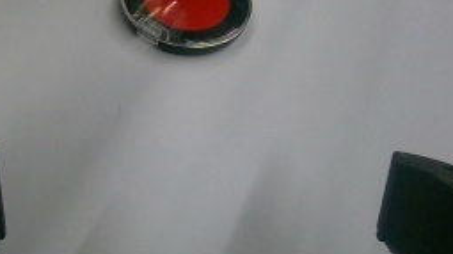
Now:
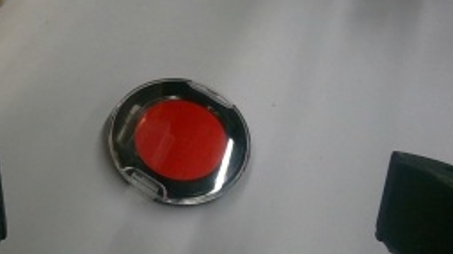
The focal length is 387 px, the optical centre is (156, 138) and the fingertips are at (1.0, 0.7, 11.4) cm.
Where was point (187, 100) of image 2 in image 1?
out of view
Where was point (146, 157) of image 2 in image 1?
[154, 10]
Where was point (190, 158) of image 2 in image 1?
[195, 15]
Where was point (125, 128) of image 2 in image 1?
out of view
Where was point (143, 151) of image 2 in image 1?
[151, 6]
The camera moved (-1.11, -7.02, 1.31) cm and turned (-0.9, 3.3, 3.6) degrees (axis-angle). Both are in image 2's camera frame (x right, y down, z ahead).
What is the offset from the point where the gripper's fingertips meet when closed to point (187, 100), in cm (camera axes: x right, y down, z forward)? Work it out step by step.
Same point in image 1: out of view, so can't triangulate
Estimated depth: about 18.1 cm
Right of the camera = (x - centre x) * depth / focal length = (187 - 156) * 18.1 / 387 = 1.4 cm
Down from the camera = (y - centre y) * depth / focal length = (100 - 138) * 18.1 / 387 = -1.8 cm
From the fingertips = (right, down, depth) - fingertips = (1.4, -1.8, 18.1) - (1.0, 0.7, 11.4) = (0.4, -2.5, 6.7) cm
If I closed now, would that point be between the fingertips? no
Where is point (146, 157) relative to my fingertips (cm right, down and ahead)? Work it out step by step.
Same point in image 1: (154, 10)
Lens distortion: small
Without the rotation = (154, 10) rotated by (0.9, -3.3, -3.6) degrees = (123, 4)
Disparity in y = 4 - 157 = -153 px
Pixels from centre = 4 - 138 = -134 px
Depth = (focal length * move down - pixels from centre * move ahead) / disparity = (387 * (-7.02) - (-134) * 1.31) / (-153) = (-2716.74 - (-175.54)) / (-153) = -2541.2 / (-153) = 16.6 cm
Right of the camera = (x - centre x) * depth / focal length = (146 - 156) * 16.6 / 387 = -0.4 cm
Down from the camera = (y - centre y) * depth / focal length = (157 - 138) * 16.6 / 387 = 0.8 cm
From the fingertips = (right, down, depth) - fingertips = (-0.4, 0.8, 16.6) - (1.0, 0.7, 11.4) = (-1.4, 0.1, 5.2) cm
If I closed now, would that point be between the fingertips? no
